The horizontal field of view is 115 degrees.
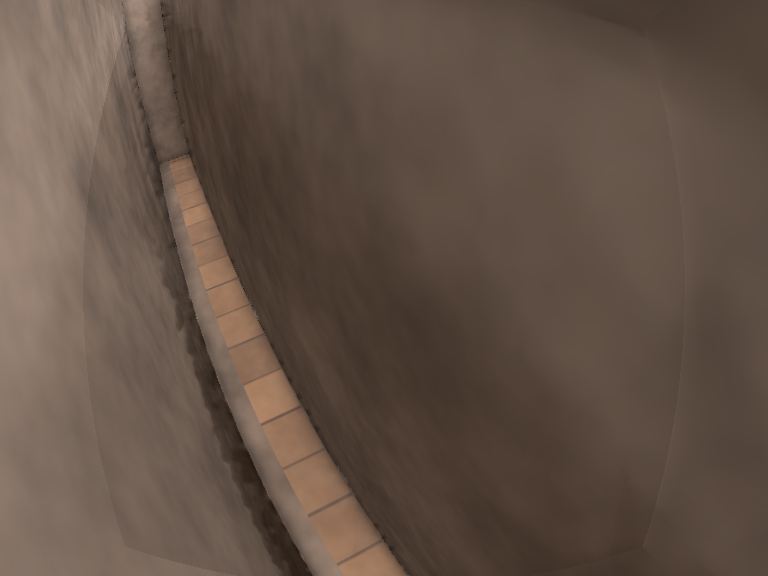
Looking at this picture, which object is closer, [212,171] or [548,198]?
[548,198]

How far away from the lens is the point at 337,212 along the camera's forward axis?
0.608 ft

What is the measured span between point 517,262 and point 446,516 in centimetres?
20.5

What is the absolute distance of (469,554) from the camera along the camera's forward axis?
214 millimetres

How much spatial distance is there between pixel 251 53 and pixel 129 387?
0.780ft

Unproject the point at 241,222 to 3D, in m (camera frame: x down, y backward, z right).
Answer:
(-0.097, -0.537, -0.212)

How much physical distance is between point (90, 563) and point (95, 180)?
1.084 ft

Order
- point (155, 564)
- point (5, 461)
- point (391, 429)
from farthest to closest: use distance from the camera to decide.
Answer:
point (391, 429)
point (155, 564)
point (5, 461)

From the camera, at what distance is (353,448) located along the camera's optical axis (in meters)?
0.424

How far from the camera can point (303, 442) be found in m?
0.732

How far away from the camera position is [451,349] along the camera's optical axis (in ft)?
0.453

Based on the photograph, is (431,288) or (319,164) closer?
(431,288)

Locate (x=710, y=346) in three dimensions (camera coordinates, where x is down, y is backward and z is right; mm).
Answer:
(11, -52, 60)

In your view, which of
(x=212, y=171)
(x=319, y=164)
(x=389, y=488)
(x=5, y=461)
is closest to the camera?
(x=5, y=461)

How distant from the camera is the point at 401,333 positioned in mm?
172

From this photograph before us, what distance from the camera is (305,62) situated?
0.152 metres

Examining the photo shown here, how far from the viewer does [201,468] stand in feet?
0.950

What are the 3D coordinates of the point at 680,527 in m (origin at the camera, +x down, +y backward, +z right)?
(0.061, -0.063, 0.076)

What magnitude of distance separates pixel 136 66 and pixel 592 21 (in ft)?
5.593

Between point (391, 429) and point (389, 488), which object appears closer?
point (391, 429)

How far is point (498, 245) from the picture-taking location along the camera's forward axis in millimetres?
96

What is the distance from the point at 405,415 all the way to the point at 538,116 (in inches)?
7.11

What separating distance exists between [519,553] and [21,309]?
0.246 meters
